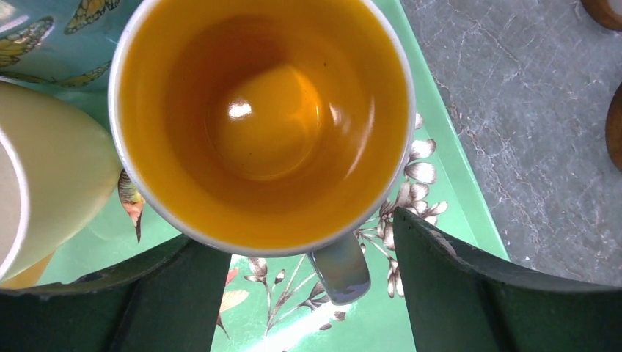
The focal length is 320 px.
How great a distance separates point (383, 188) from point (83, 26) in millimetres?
123

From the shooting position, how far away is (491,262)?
8.4cm

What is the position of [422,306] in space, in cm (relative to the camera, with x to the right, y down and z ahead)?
(3.6, 4.4, 10.7)

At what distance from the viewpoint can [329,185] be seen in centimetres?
11.8

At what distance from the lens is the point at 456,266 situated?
0.268ft

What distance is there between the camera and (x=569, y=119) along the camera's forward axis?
26.0 centimetres

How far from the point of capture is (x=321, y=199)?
0.376ft

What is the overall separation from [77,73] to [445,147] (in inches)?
8.78

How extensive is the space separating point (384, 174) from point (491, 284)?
0.144ft

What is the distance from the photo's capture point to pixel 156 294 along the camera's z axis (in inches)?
2.98

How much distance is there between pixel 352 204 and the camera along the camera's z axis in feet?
0.339

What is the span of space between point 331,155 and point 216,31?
2.35 inches

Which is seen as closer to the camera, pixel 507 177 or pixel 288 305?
pixel 288 305

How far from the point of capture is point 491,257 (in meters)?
0.087

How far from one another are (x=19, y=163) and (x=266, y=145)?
0.263 ft

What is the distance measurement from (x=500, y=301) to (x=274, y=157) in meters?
0.098

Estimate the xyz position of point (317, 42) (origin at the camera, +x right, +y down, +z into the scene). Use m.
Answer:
(0.001, -0.046, 0.109)

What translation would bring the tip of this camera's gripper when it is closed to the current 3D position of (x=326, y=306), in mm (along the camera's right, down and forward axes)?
(10, 79, 88)

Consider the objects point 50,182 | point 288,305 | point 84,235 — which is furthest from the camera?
point 288,305

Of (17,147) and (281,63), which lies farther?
(281,63)

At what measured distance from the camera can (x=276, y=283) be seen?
226 mm

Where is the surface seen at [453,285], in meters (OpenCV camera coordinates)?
(0.037, 0.029, 0.084)

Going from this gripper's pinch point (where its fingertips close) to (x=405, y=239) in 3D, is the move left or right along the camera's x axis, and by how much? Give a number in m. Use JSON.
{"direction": "right", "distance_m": 0.038}

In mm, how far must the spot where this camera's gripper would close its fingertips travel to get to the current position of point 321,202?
37

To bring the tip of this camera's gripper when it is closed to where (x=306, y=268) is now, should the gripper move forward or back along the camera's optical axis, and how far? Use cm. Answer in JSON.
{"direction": "forward", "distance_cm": 7.9}

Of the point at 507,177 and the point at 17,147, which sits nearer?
the point at 17,147

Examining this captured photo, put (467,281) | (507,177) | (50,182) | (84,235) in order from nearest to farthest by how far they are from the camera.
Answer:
(467,281) < (50,182) < (84,235) < (507,177)
